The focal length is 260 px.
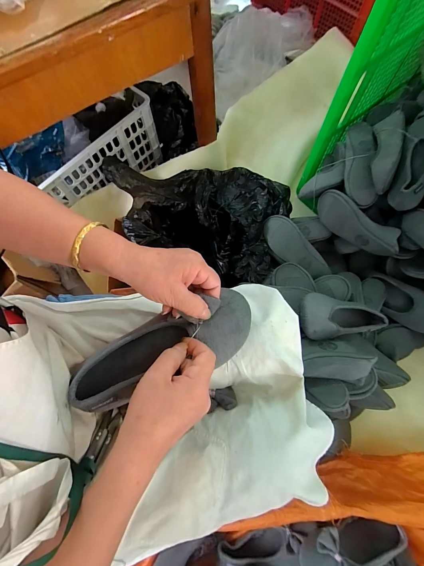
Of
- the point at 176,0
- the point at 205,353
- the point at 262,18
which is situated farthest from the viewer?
the point at 262,18

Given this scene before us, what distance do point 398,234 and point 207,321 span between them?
0.60 meters

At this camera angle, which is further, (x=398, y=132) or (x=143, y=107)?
(x=143, y=107)

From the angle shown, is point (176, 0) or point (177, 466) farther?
point (176, 0)

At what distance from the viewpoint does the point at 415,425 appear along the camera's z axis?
0.71 m

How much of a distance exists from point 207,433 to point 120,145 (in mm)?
807

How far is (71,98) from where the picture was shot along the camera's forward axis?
471mm

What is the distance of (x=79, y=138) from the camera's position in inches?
29.92

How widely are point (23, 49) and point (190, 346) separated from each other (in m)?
0.49

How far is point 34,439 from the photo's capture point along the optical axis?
8.70 inches

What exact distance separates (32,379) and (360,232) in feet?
2.44

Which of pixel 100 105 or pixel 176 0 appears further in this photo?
pixel 100 105

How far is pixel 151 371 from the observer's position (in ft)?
0.85

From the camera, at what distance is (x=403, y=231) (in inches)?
27.11

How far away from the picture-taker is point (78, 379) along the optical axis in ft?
0.93

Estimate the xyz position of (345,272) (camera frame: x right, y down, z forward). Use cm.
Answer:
(36.9, -2.8, 72.6)

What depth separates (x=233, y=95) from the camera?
1046mm

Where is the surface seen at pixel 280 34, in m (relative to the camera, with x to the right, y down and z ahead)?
(0.290, -1.058, 1.115)

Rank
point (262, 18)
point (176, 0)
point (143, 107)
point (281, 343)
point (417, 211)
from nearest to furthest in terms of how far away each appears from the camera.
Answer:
point (281, 343) < point (176, 0) < point (417, 211) < point (143, 107) < point (262, 18)

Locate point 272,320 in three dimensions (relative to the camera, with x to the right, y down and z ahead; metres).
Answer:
(0.084, 0.052, 0.364)

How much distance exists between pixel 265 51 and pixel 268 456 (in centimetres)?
136.6

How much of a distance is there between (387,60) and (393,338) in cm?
69.3

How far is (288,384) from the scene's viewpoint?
16.12 inches
